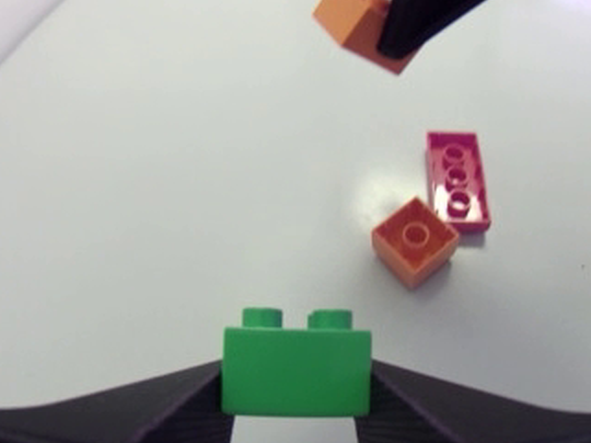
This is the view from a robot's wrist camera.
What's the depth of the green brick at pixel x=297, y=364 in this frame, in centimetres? Roughly 9.8 cm from the viewpoint.
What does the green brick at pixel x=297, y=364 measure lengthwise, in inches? About 1.4 in.
